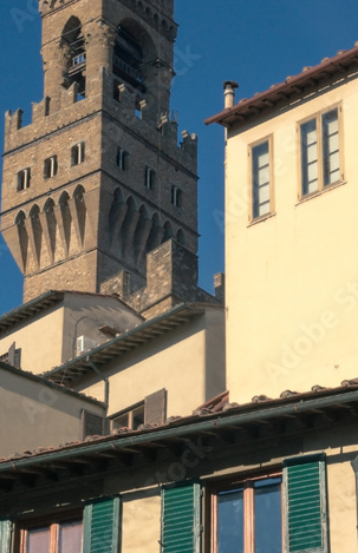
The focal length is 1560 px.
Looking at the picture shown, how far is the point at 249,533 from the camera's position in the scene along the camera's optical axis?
59.5ft

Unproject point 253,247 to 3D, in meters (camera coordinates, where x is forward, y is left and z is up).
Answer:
(26.53, -1.26, 0.50)

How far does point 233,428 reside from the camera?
1835cm

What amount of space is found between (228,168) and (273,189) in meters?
1.23

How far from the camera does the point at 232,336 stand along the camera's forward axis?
2617cm

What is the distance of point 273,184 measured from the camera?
26726 millimetres

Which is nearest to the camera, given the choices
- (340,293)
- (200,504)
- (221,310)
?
(200,504)

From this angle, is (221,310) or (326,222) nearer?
(326,222)

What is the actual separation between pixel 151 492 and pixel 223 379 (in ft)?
47.6

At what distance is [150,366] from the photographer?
35068mm

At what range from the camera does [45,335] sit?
4382 centimetres

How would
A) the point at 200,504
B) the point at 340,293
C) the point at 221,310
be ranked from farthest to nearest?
the point at 221,310, the point at 340,293, the point at 200,504

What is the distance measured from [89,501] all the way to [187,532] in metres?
1.67

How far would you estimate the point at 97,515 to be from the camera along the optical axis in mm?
19263

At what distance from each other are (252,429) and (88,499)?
99.8 inches

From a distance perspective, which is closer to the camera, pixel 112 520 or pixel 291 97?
pixel 112 520

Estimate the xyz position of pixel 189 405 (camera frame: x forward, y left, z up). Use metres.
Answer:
(33.12, -0.23, -2.74)

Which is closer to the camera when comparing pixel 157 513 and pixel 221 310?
pixel 157 513

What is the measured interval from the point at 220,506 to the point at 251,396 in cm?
660

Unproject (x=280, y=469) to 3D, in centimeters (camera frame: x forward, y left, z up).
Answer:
(1820, -119, -227)

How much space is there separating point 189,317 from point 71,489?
14828mm

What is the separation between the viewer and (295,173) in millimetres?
26468

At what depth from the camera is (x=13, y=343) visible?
4478 cm
